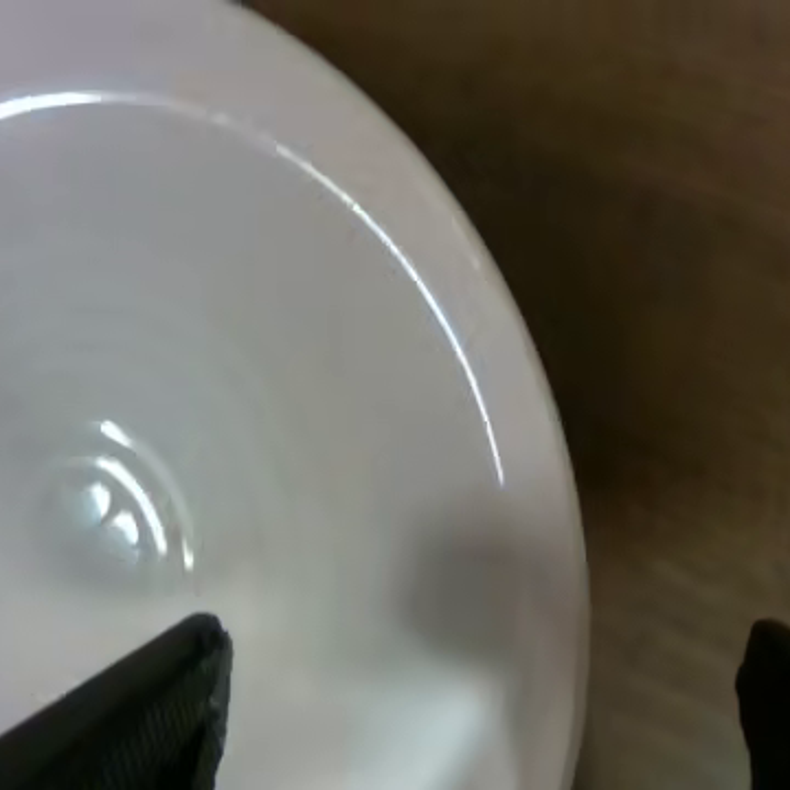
[request] In gripper coordinates, how is the plate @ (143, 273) offset from the fingertips, in centimetres?
[reply] 6.5 left / 3.5 up / 6.1 forward
